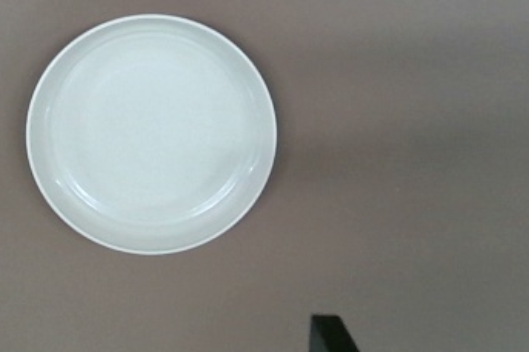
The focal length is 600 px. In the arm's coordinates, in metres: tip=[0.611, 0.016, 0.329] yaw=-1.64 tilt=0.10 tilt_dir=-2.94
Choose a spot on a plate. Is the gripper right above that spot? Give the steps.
Plate: pixel (153, 128)
Going straight down, the gripper lands at: (149, 98)
Offset right in the picture: about 0.003 m
Offset up in the picture: about -0.026 m
Picture right, in the arm's axes = (cos(yaw), sin(yaw)) = (cos(-1.64), sin(-1.64)) = (-0.069, -0.998)
Picture up, in the arm's axes = (-sin(yaw), cos(yaw)) = (0.998, -0.069)
Move = offset right * picture right + offset up * picture up = 0.003 * (-0.069, -0.998) + (-0.026) * (0.998, -0.069) = (-0.026, -0.001) m
Target = tip + move = (0.611, 0.016) + (-0.026, -0.001) = (0.585, 0.015) m
Length of the move = sqrt((-0.026)^2 + (-0.001)^2) = 0.026 m
Lined up (within 0.02 m)? 0.026 >= 0.02, so no
